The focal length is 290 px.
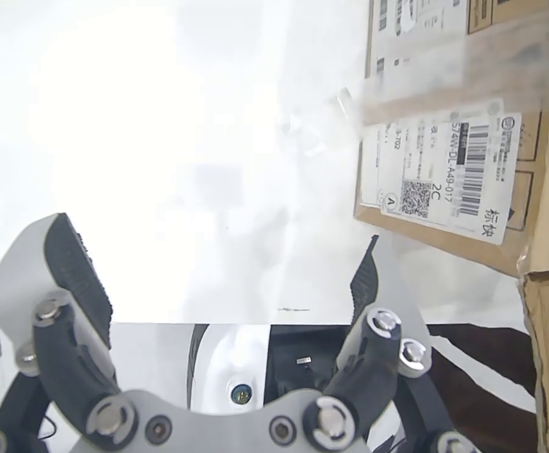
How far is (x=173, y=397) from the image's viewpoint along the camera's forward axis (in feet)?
3.197

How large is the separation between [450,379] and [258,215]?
0.985 meters

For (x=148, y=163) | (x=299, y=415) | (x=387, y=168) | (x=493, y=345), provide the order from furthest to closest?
(x=493, y=345) > (x=387, y=168) > (x=148, y=163) > (x=299, y=415)

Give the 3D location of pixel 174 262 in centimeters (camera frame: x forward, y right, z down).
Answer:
(26.8, -9.5, 3.5)

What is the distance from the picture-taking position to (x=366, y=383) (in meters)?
0.074

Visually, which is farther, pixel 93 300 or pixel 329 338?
pixel 329 338

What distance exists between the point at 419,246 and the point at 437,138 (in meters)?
0.169

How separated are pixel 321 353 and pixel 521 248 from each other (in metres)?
0.727

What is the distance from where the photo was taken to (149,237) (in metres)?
0.254

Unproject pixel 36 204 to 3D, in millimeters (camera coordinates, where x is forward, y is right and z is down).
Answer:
(214, -200, -19)

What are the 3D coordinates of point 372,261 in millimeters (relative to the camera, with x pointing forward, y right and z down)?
(115, 36, 13)

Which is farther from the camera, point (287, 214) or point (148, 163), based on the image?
point (287, 214)

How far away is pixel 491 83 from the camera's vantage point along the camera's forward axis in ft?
0.614

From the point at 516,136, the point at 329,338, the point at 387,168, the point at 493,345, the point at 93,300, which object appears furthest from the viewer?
the point at 493,345

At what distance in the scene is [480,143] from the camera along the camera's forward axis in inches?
7.84

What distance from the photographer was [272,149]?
27.4 cm

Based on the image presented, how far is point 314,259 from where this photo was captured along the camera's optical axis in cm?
32.0

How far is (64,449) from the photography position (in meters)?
0.886

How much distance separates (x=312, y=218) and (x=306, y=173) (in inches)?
1.80

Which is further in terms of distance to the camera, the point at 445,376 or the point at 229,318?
the point at 445,376

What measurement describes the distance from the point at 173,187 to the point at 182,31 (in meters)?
0.128

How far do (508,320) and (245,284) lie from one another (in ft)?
1.356

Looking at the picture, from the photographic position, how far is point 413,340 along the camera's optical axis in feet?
0.304
